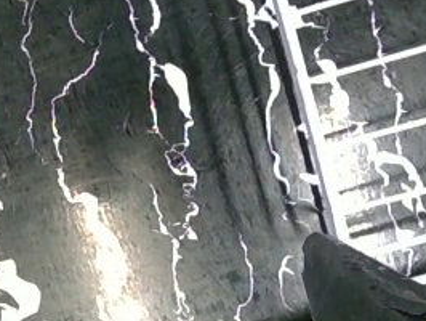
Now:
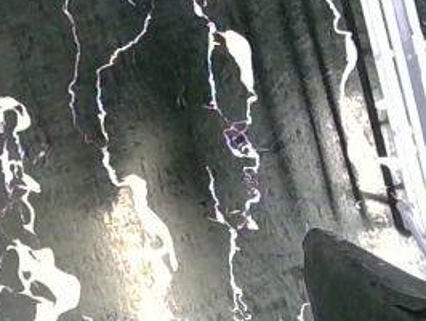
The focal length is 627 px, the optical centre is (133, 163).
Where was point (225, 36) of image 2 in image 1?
[164, 68]
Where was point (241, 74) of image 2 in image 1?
[178, 102]
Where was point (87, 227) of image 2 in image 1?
[45, 239]
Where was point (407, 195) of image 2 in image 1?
[329, 206]
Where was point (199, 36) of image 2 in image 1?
[141, 68]
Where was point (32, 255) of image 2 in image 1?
out of view
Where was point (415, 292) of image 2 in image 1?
on the gripper
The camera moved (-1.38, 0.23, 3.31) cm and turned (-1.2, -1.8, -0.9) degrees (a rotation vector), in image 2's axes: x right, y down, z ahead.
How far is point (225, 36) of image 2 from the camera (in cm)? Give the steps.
Same point in image 1: (164, 68)
Lens distortion: small
With the camera's turn undone = (164, 68) rotated by (1.2, 1.8, 0.9) degrees = (186, 55)
Disparity in x = 186 - 225 = -39 px
Pixels from centre = 186 - 133 = 53 px
Depth = (focal length × move right - pixels from centre × move ahead) / disparity = (627 × (-1.38) - 53 × 3.31) / (-39) = (-865.26 - 175.43) / (-39) = -1040.69 / (-39) = 26.7 cm
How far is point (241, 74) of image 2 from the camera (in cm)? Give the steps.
Same point in image 1: (178, 102)
Lens distortion: small
With the camera's turn undone = (178, 102) rotated by (1.2, 1.8, 0.9) degrees = (199, 89)
Disparity in x = 199 - 241 = -42 px
Pixels from centre = 199 - 133 = 66 px
Depth = (focal length × move right - pixels from centre × move ahead) / disparity = (627 × (-1.38) - 66 × 3.31) / (-42) = (-865.26 - 218.46) / (-42) = -1083.72 / (-42) = 25.8 cm
